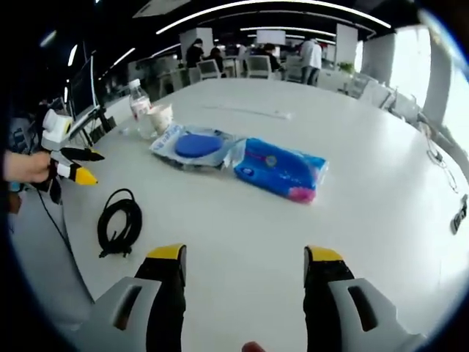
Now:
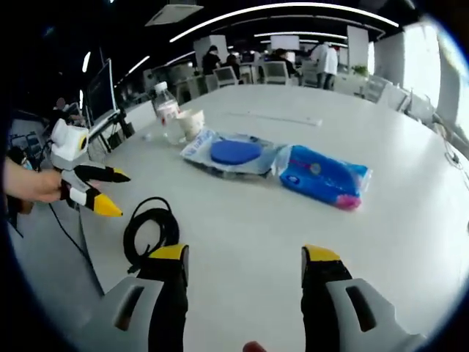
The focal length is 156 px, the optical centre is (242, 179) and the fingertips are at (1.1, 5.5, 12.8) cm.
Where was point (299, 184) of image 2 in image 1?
[253, 176]
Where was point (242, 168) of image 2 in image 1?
[200, 160]
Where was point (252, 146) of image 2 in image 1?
[214, 139]
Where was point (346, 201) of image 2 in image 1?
[300, 193]
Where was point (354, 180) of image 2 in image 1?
[311, 173]
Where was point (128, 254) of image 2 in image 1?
[101, 240]
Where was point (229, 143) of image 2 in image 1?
[194, 137]
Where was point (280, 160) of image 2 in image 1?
[235, 153]
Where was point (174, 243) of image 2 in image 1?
[138, 230]
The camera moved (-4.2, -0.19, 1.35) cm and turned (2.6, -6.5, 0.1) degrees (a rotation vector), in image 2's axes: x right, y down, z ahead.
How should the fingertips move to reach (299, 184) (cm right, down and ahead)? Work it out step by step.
Match in image 1: (253, 176)
Lens distortion: too large to triangulate
Depth by eye ≈ 22.0 cm
Right of the camera ≈ 8.4 cm
Down from the camera ≈ 0.8 cm
Offset = (right, down, depth) - fingertips = (8.4, 0.8, 22.0) - (1.1, 5.5, 12.8) = (7.3, -4.7, 9.2) cm
If I closed now, would that point be between the fingertips? no
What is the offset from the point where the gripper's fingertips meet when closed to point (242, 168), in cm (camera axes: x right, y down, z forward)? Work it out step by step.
Match in image 1: (200, 160)
Lens distortion: small
With the camera's turn undone = (200, 160) rotated by (-2.6, 6.5, -0.1) degrees = (219, 168)
Disparity in x = 219 - 242 = -23 px
Pixels from centre = 219 - 242 = -23 px
Depth = (focal length × move right - pixels from centre × move ahead) / disparity = (156 × (-4.2) - (-23) × 1.35) / (-23) = (-655.2 - (-31.05)) / (-23) = -624.15 / (-23) = 27.1 cm
Right of the camera = (x - centre x) × depth / focal length = (242 - 242) × 27.1 / 156 = 0.0 cm
Down from the camera = (y - centre y) × depth / focal length = (168 - 179) × 27.1 / 156 = -1.9 cm
Offset = (right, down, depth) - fingertips = (0.0, -1.9, 27.1) - (1.1, 5.5, 12.8) = (-1.1, -7.4, 14.3) cm
If I closed now, would that point be between the fingertips? no
